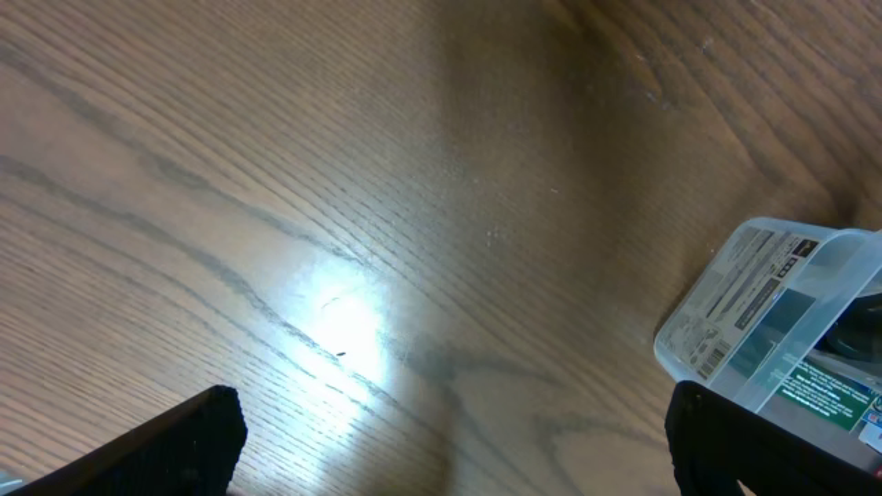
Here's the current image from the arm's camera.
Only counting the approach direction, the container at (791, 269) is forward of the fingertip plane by 124 millimeters.
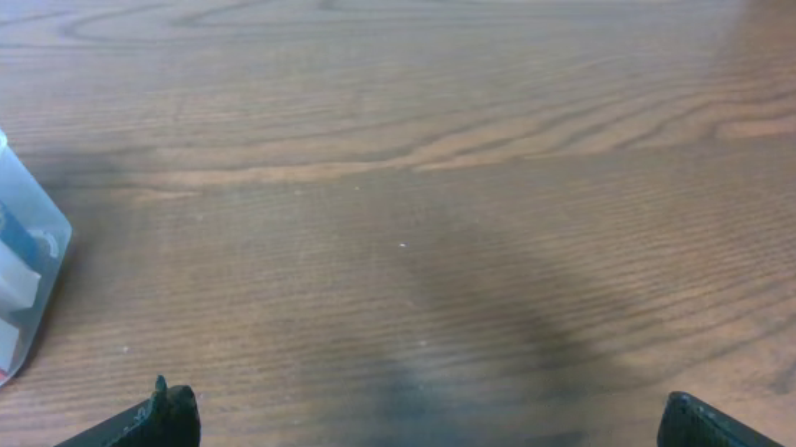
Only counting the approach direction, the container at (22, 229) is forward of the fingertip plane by 146 millimeters.
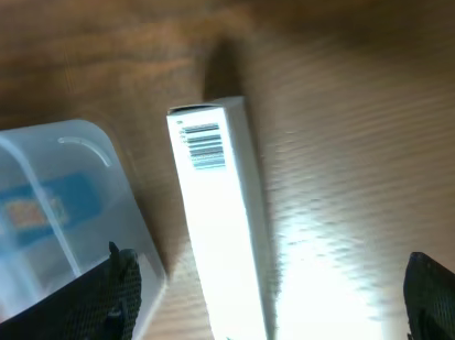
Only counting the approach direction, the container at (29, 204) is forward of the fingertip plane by 50 millimeters.
